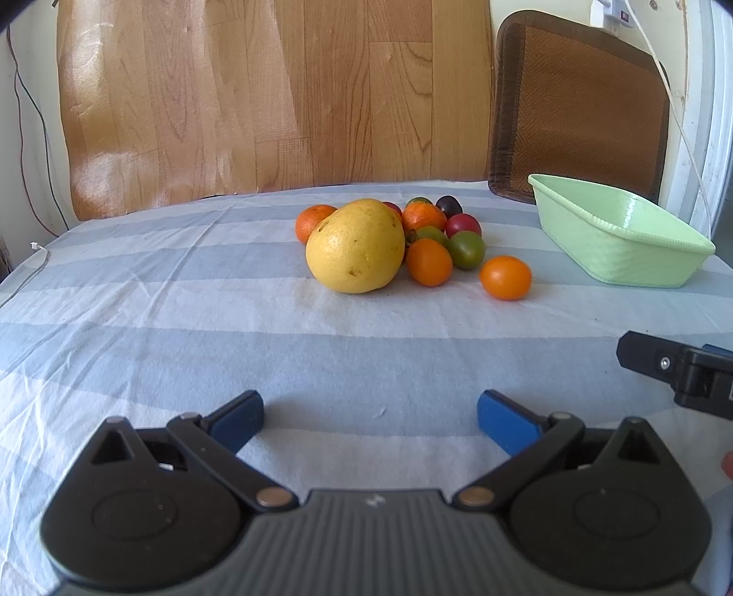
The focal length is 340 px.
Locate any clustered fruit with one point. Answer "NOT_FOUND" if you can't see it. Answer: (414, 245)
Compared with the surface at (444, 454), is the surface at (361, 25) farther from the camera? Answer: yes
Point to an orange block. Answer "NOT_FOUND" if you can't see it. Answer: NOT_FOUND
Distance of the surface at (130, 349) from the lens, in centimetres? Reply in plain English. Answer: The surface at (130, 349) sits 18 centimetres from the camera.
